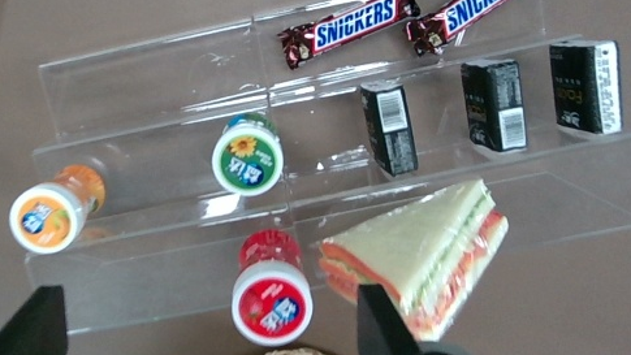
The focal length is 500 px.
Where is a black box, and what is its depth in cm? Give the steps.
Location: (492, 85)
Edges: (489, 60), (499, 150)
Size in pixels = √((499 − 489)² + (150 − 60)²) = 91 px
Real size ≈ 7.5 cm
Depth = focal length × real size ÷ size in pixels = 500 × 7.5 ÷ 91 = 41.2 cm
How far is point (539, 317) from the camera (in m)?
0.578
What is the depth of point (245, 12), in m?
0.539
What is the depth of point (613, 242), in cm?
56.3
